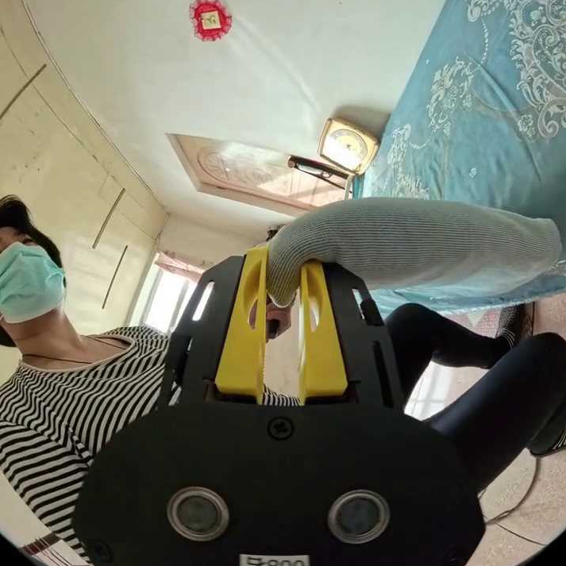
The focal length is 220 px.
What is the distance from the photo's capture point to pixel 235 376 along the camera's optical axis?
0.066m

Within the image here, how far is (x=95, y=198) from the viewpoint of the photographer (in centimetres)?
196.9

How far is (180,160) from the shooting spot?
6.409 ft

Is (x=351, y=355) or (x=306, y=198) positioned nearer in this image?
(x=351, y=355)

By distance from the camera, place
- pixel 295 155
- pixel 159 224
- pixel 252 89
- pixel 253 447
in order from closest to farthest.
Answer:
pixel 253 447 < pixel 252 89 < pixel 295 155 < pixel 159 224

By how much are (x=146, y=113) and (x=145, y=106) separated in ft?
0.280

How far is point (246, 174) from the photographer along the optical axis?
205.5 cm

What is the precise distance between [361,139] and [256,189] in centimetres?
147.4

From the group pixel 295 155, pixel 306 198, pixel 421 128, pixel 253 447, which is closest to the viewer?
pixel 253 447

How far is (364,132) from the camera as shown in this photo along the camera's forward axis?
1021 mm

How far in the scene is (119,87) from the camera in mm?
1007

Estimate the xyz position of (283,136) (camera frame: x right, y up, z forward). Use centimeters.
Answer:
(1.1, 100.7, 132.9)

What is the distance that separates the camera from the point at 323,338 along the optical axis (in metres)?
0.077

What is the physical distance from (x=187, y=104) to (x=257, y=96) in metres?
0.581

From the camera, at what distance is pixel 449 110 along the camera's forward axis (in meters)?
0.360

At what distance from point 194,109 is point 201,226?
2.397 m

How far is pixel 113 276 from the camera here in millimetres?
2734

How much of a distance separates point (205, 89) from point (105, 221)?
2254 mm

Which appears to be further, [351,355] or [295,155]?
[295,155]

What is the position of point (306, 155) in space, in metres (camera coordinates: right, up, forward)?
(0.183, 0.934, 1.477)

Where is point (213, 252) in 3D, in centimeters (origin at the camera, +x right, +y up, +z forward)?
(-110.2, 47.2, 342.6)
